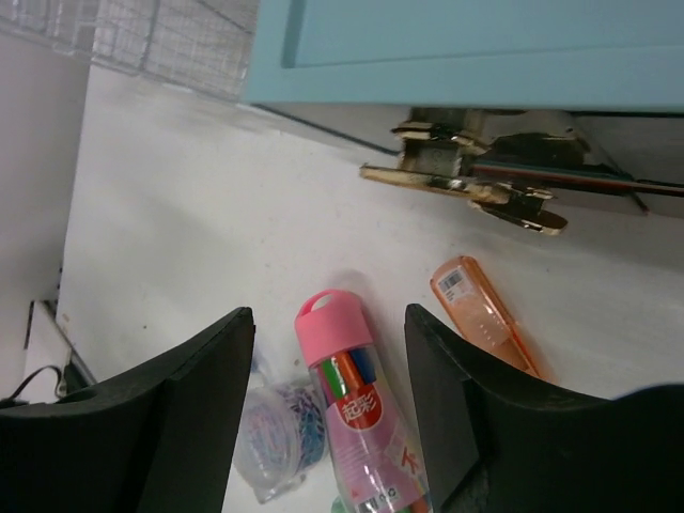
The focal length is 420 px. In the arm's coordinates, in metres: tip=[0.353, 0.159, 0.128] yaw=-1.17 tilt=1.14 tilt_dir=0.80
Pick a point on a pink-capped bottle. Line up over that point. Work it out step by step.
Pink-capped bottle: pixel (371, 440)
Spot straight below the gripper: (448, 312)
Offset right in the picture ≈ -0.033 m
Offset up in the picture ≈ -0.064 m
Picture right, in the arm's axes = (cos(yaw), sin(yaw)) = (cos(-1.17), sin(-1.17)) = (0.390, -0.921)
Picture up, in the arm's axes = (-sin(yaw), cos(yaw)) = (0.921, 0.390)
Move = offset right × picture right + offset up × picture up = -0.033 × (0.390, -0.921) + (-0.064) × (0.921, 0.390) = (-0.072, 0.005) m
Goal = tip + move = (0.353, 0.159) + (-0.072, 0.005) = (0.281, 0.164) m
Length of the move = √((-0.072)² + 0.005²) = 0.072 m
Lined up before moving (within 0.02 m)? 0.072 ≥ 0.02, so no
